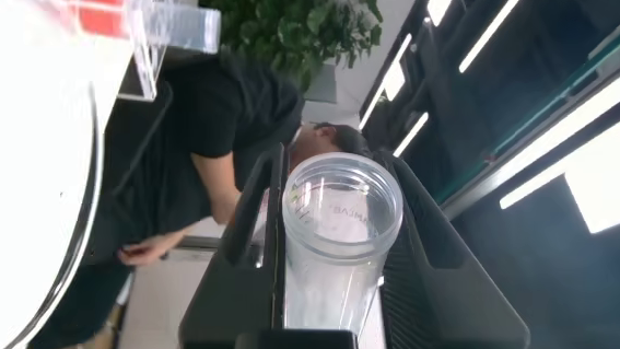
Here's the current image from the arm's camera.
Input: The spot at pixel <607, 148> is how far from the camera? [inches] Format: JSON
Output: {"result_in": 98.6}
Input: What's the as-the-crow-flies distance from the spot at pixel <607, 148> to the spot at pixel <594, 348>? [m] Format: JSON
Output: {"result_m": 1.510}
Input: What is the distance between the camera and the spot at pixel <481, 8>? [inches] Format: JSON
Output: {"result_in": 150.3}
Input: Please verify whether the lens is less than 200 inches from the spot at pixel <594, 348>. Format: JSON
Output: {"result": true}
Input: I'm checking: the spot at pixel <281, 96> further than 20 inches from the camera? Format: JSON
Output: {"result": true}
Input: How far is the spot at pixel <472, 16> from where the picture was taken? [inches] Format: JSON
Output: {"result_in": 155.4}
